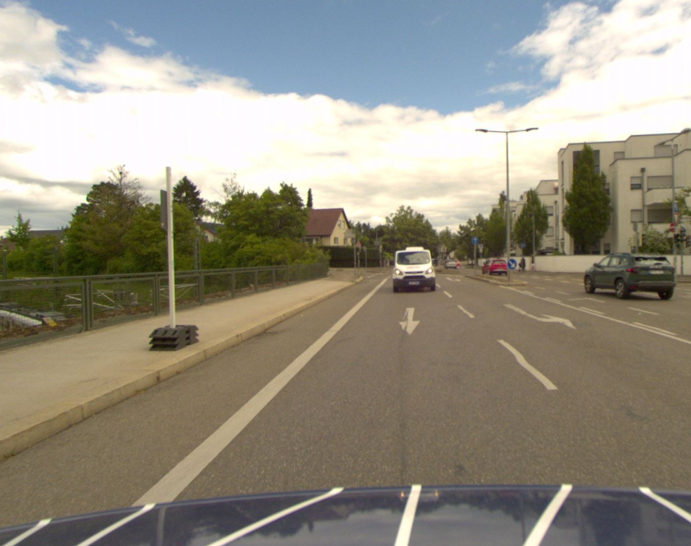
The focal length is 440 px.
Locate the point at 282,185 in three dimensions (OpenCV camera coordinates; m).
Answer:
(-5.66, -8.54, 44.82)

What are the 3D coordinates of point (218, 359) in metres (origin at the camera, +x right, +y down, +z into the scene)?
(-2.12, 1.50, 8.31)

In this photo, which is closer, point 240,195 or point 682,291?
point 682,291

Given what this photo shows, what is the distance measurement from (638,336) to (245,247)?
129ft

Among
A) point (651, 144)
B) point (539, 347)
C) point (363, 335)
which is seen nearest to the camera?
point (539, 347)

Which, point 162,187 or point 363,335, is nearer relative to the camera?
point 162,187

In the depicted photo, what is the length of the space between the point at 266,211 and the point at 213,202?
858cm

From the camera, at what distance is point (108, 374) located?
22.8 feet

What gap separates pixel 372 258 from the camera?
6689 centimetres

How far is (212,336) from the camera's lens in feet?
32.0

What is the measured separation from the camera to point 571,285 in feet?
75.3

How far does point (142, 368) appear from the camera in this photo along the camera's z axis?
23.5ft

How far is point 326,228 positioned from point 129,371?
64130 millimetres

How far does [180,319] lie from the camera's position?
41.2 ft

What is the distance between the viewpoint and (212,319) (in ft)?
40.7

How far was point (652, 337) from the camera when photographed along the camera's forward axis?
26.0 feet

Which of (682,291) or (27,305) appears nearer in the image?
(27,305)

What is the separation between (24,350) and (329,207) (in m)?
67.8

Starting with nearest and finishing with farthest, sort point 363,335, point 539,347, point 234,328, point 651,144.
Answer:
point 539,347, point 363,335, point 234,328, point 651,144

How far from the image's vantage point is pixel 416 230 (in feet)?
240

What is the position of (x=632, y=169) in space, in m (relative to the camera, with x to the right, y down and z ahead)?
(25.02, -8.96, 34.88)

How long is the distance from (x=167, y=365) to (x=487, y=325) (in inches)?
265

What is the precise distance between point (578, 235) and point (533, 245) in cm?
1535
